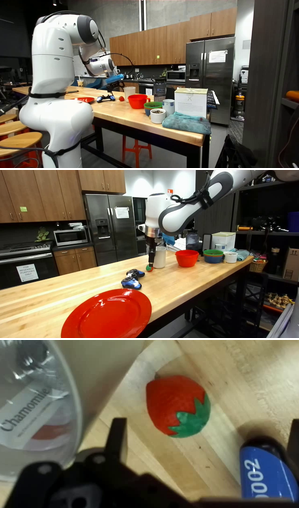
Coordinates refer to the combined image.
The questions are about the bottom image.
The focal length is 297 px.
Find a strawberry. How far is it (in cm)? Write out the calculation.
Location: (174, 401)
Edge pixels: (147, 411), (210, 401)
Size in the image = sqrt((210 - 147)^2 + (411 - 401)^2) = 64 px
Physical size ≈ 4.4 cm
Depth = focal length * physical size / size in the image = 297 * 4.4 / 64 = 20.4 cm
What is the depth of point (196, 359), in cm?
21.7
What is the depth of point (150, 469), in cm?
27.8
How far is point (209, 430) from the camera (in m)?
0.242
